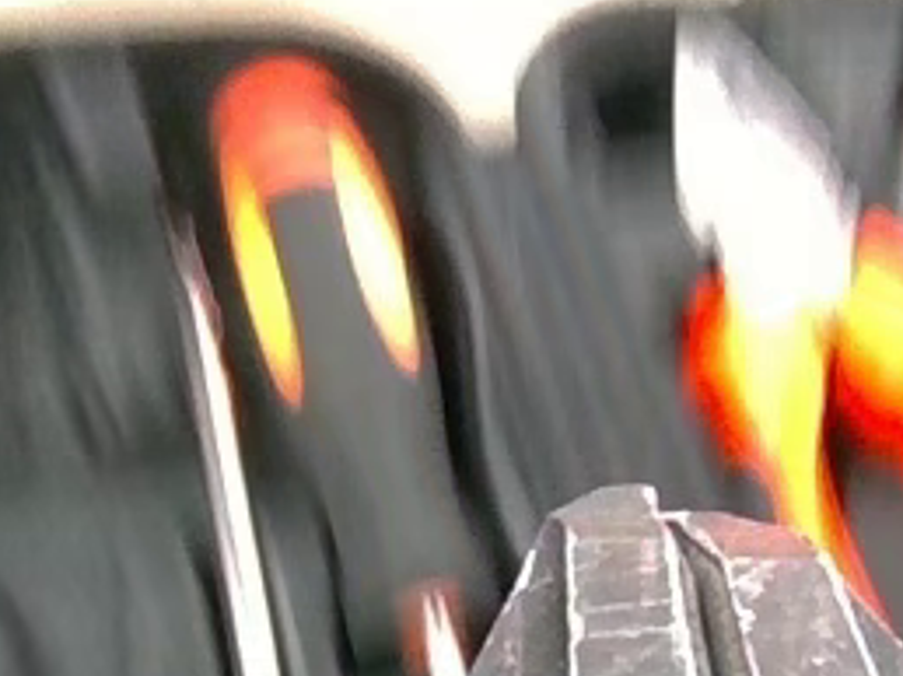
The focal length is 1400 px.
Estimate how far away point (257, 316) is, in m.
0.194
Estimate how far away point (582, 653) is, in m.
0.075
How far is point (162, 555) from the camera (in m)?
0.183
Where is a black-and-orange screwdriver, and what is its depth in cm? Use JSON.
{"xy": [316, 239], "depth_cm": 20.0}
